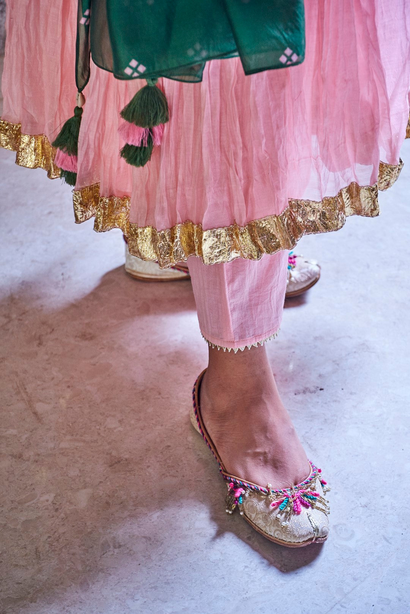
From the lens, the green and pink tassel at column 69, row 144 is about 936 mm away.
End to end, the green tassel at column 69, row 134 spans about 81 mm.
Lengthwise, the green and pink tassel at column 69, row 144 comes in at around 94 mm.
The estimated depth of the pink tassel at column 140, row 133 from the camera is 872 mm.
